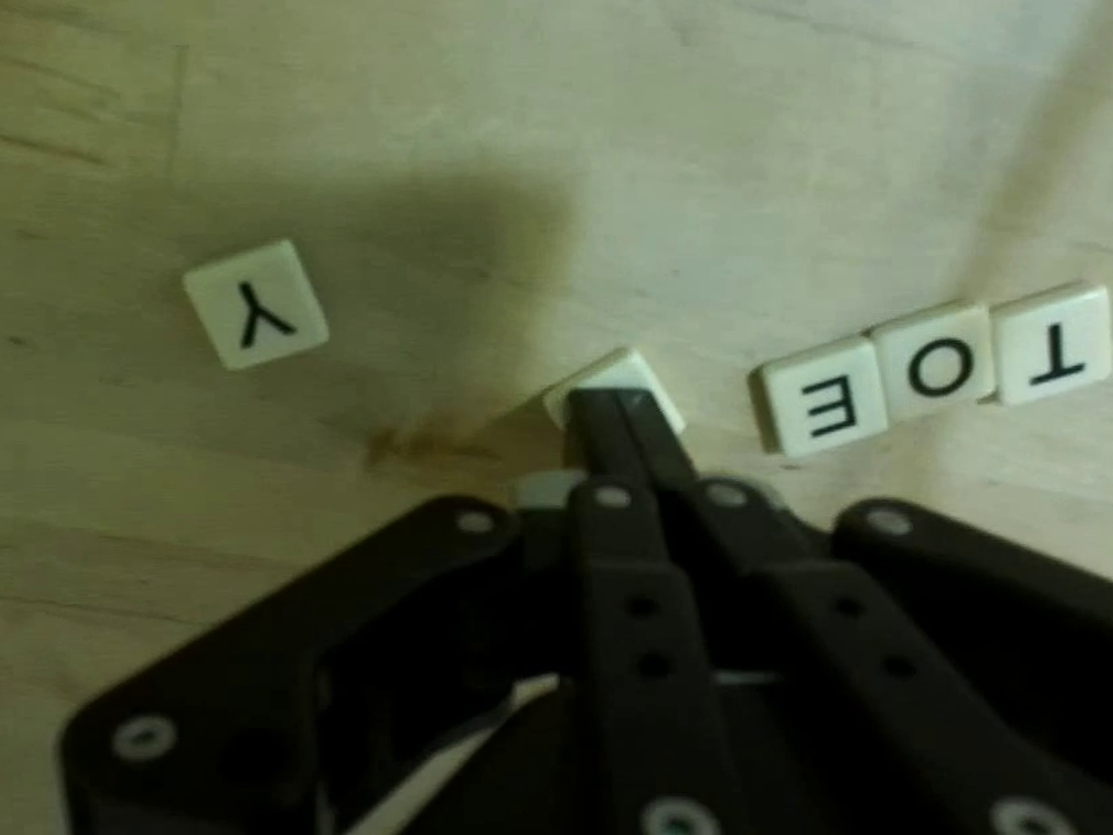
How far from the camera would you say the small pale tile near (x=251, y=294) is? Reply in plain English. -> I'd estimate 15.9 centimeters.
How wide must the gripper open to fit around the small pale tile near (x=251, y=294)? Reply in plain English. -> Looks like 1.9 centimeters.
